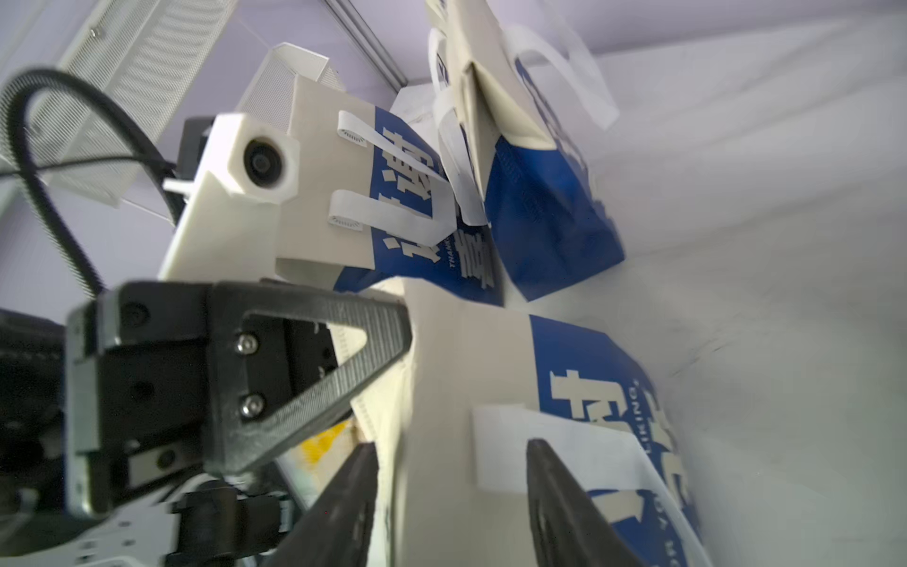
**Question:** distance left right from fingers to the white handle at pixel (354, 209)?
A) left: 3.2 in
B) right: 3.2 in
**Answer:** A) left: 3.2 in

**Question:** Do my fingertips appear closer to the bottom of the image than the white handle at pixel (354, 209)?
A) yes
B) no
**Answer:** A) yes

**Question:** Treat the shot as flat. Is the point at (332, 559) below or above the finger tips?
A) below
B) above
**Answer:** A) below

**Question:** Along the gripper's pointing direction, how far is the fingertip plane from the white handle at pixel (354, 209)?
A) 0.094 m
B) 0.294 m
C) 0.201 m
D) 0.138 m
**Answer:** C) 0.201 m

